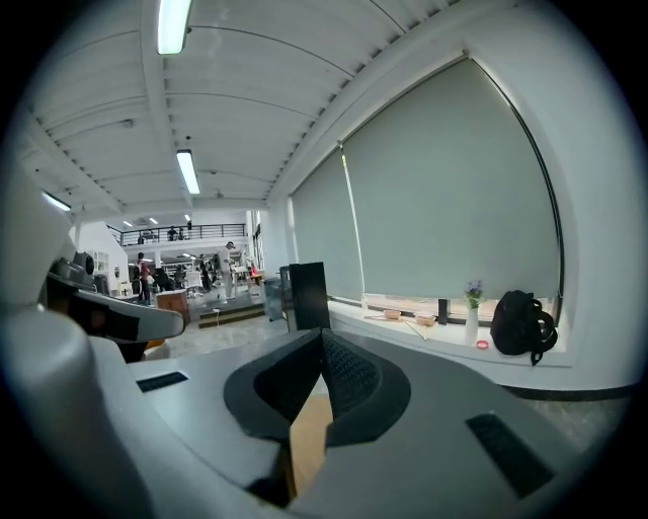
What's the distance to the surface at <249, 158> from the camera position? No need to be exact.
2.2 metres.

farther from camera: the surface at <215, 346> or the surface at <269, 219>?
The surface at <269, 219>.

How far away from the viewer does the surface at <300, 305> sit? No need to be exact.
1.5 metres.

